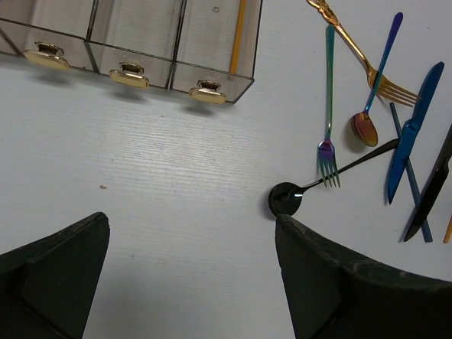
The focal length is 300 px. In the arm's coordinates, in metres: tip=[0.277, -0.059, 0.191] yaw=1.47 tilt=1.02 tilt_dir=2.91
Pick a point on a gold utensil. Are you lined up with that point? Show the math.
Gold utensil: at (388, 89)
Going straight down, the gripper lands at: (161, 221)
Error right in the picture ≈ 0.291 m
Error up in the picture ≈ 0.173 m
Picture right, in the arm's axes = (cos(yaw), sin(yaw)) = (cos(1.47), sin(1.47)) = (0.101, 0.995)
Picture up, in the arm's axes = (-sin(yaw), cos(yaw)) = (-0.995, 0.101)
Move = error right * picture right + error up * picture up = 0.291 * (0.101, 0.995) + 0.173 * (-0.995, 0.101) = (-0.143, 0.307) m
Goal = tip + move = (0.277, -0.059) + (-0.143, 0.307) = (0.134, 0.248) m
Distance to move = sqrt((-0.143)^2 + 0.307^2) = 0.339 m
Lined up (within 0.02 m)? 0.339 >= 0.02, so no
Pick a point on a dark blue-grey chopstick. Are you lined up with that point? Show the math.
Dark blue-grey chopstick: at (425, 229)
Going straight down, the gripper lands at: (161, 221)
Error right in the picture ≈ 0.337 m
Error up in the picture ≈ -0.008 m
Picture right, in the arm's axes = (cos(yaw), sin(yaw)) = (cos(1.47), sin(1.47)) = (0.101, 0.995)
Picture up, in the arm's axes = (-sin(yaw), cos(yaw)) = (-0.995, 0.101)
Move = error right * picture right + error up * picture up = 0.337 * (0.101, 0.995) + (-0.008) * (-0.995, 0.101) = (0.042, 0.335) m
Goal = tip + move = (0.277, -0.059) + (0.042, 0.335) = (0.319, 0.276) m
Distance to move = sqrt(0.042^2 + 0.335^2) = 0.338 m
Lined up (within 0.02 m)? 0.338 >= 0.02, so no
